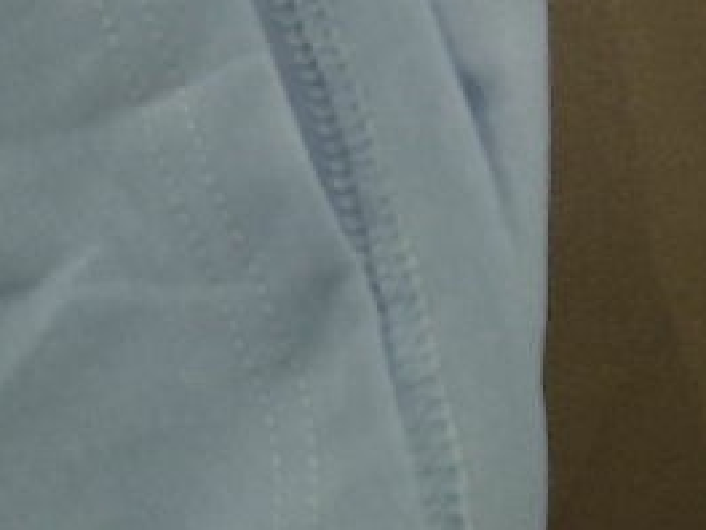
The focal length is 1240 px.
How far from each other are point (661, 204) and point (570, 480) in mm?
38

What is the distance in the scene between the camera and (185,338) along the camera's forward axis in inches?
6.26

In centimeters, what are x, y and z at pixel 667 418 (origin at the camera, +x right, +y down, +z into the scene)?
(4.0, 2.0, 16.6)

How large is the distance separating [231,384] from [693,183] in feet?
0.215

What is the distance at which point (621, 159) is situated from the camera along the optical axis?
16.9 cm

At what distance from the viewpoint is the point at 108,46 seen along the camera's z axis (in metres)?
0.163

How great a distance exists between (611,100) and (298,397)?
57 mm

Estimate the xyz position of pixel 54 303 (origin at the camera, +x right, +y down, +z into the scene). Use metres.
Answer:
(-0.039, 0.005, 0.159)

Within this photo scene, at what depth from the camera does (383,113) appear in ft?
0.535

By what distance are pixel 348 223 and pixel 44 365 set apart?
0.143 feet

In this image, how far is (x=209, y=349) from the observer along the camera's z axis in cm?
15.9

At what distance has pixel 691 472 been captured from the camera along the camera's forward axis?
6.49 inches

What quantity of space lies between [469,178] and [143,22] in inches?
1.87

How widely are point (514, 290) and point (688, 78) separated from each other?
3.7 cm

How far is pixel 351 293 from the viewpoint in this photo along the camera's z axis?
0.159m

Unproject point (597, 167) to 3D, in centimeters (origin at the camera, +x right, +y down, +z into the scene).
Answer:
(3.2, -1.3, 16.9)

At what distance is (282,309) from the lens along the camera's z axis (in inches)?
6.29

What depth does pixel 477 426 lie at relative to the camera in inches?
6.18
